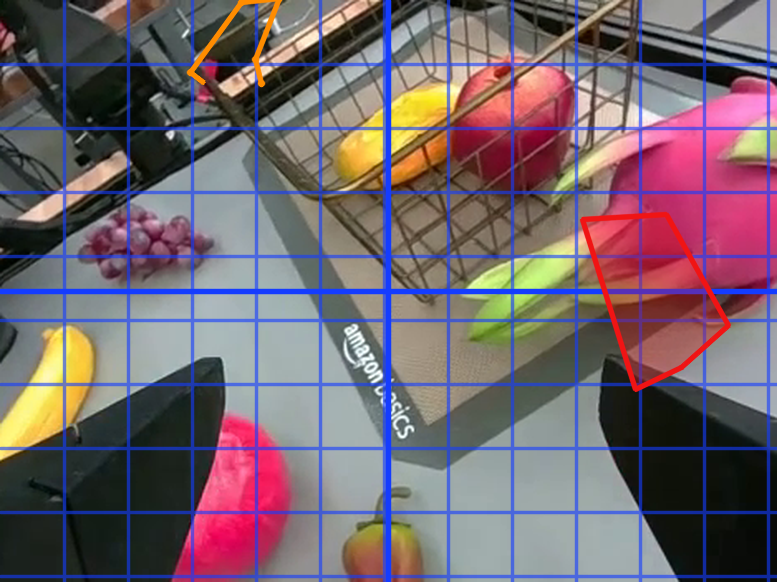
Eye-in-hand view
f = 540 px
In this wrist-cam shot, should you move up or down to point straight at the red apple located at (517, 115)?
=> up
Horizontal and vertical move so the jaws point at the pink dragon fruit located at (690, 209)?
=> right: 4.8 inches, up: 0.4 inches
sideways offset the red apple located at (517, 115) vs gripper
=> right: 2.9 inches
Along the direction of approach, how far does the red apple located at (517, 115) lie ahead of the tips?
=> around 9.0 inches
